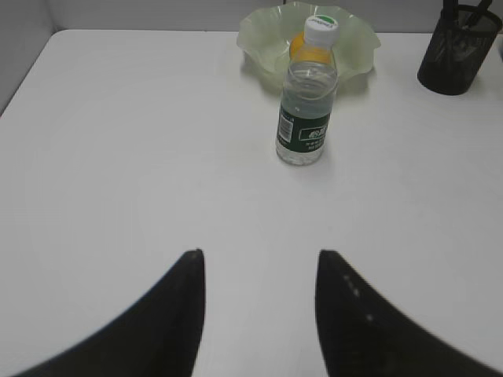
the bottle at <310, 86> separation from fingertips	30.6 cm
